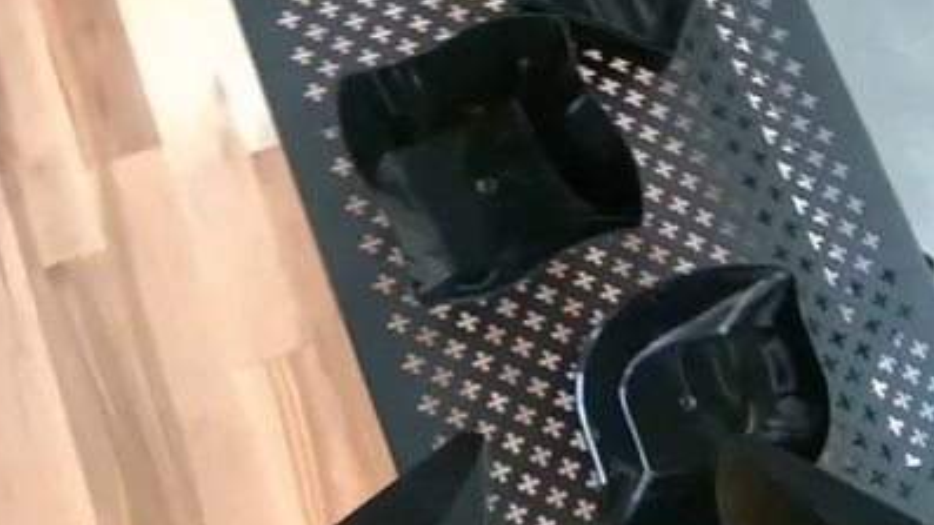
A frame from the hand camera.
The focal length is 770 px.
Advance the TCP 3.4 inches along its approach direction: would it remain short of the glossy black wavy-rimmed mini plate near (488, 149)?
=> Yep.
Lining up with the glossy black wavy-rimmed mini plate near (488, 149) — what's the left/right and up/down move for the gripper?
=> 1.3 inches left / 0.7 inches up.
